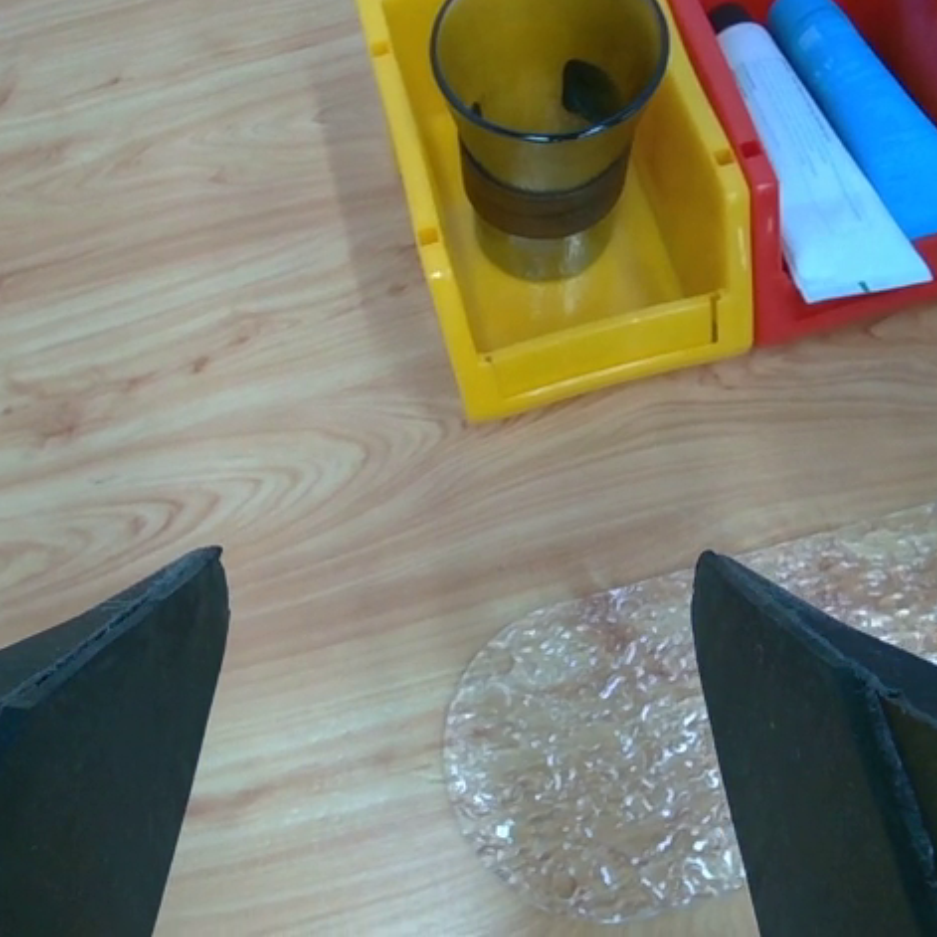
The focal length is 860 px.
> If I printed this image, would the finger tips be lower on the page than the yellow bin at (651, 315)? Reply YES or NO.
YES.
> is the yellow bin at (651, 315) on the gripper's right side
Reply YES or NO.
YES.
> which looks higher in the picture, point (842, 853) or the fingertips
In the picture, the fingertips appear higher than point (842, 853).
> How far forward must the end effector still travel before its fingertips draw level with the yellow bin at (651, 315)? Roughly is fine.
18 centimeters along the approach axis.
